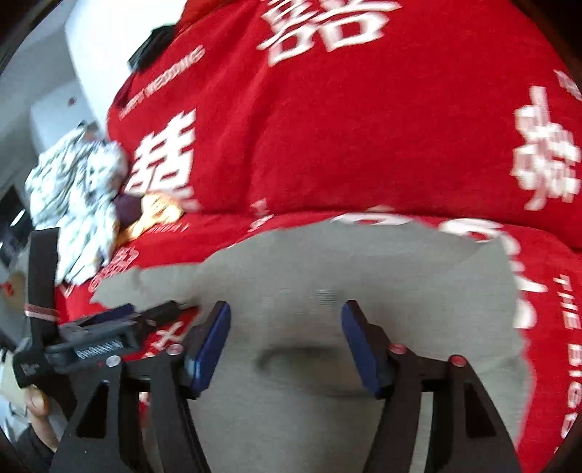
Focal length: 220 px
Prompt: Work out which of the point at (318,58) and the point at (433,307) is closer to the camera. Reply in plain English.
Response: Should be the point at (433,307).

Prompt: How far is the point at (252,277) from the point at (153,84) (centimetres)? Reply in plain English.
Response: Straight line: 61.8 cm.

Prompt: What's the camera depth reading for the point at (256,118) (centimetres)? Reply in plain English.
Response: Roughly 36.9 cm.

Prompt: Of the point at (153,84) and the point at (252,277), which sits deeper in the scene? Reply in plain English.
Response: The point at (153,84) is further away.

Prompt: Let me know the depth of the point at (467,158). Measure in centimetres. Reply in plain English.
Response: That's 23.1 cm.

